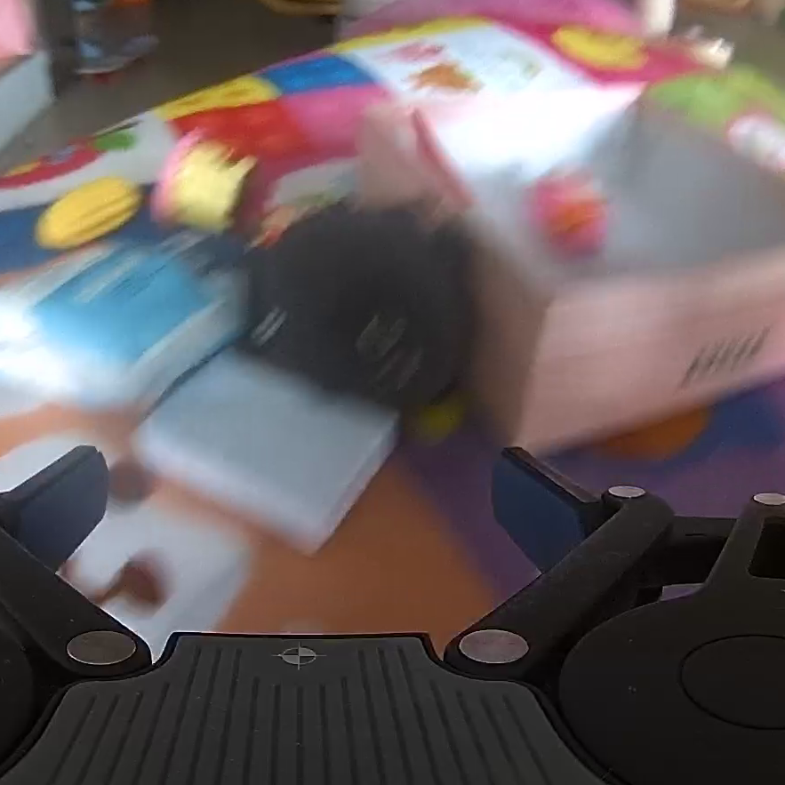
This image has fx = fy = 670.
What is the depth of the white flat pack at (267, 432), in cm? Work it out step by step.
Physical span ≈ 5.2 cm
Endpoints: (228, 509), (296, 379)
Span in pixels = √((296 − 228)² + (509 − 379)²) = 147 px
Depth = focal length × physical span ÷ span in pixels = 670 × 5.2 ÷ 147 = 23.7 cm
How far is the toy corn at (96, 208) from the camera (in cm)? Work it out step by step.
Physical span ≈ 6.8 cm
Endpoints: (35, 236), (141, 188)
Span in pixels = √((141 − 35)² + (236 − 188)²) = 116 px
Depth = focal length × physical span ÷ span in pixels = 670 × 6.8 ÷ 116 = 39.3 cm
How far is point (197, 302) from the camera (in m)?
0.242
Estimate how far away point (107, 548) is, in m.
0.204
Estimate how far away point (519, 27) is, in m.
0.687
